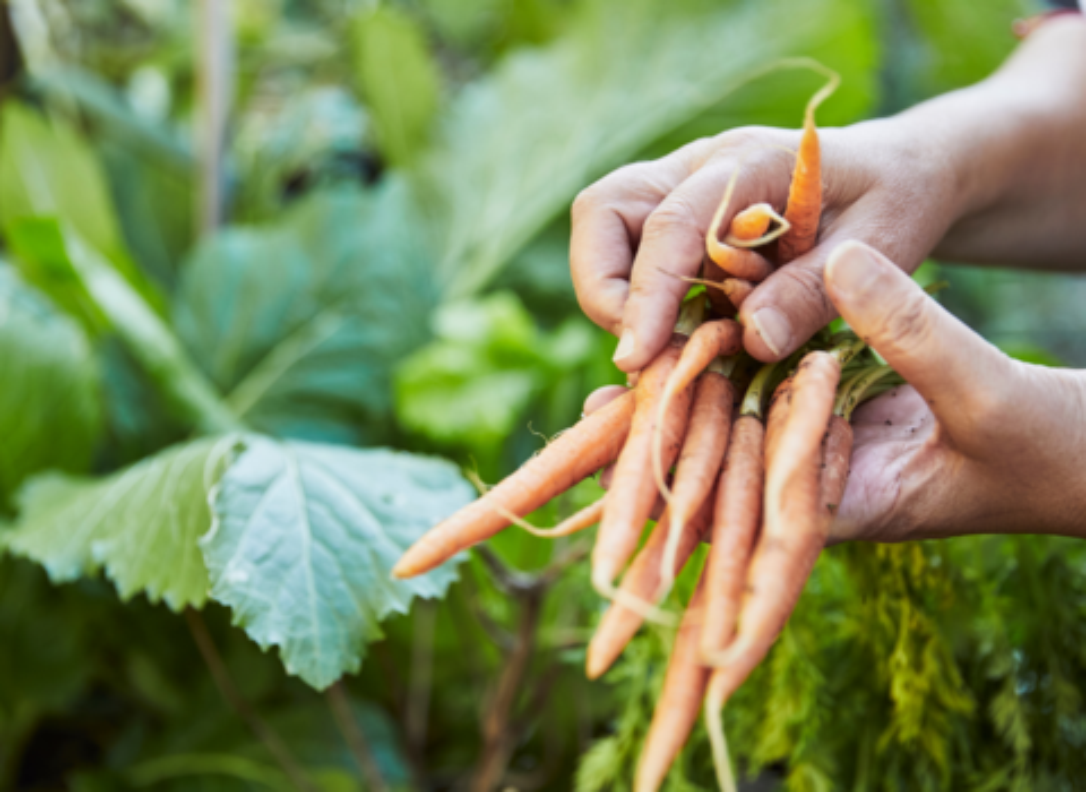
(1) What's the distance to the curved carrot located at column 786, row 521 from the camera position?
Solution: 27.3 cm
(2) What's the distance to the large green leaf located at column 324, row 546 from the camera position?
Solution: 36.9 cm
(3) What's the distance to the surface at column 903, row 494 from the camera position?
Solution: 29.6 cm
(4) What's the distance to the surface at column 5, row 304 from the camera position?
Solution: 50.8 cm
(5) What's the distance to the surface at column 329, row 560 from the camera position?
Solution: 36.7 cm
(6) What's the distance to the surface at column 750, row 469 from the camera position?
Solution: 29.0 cm
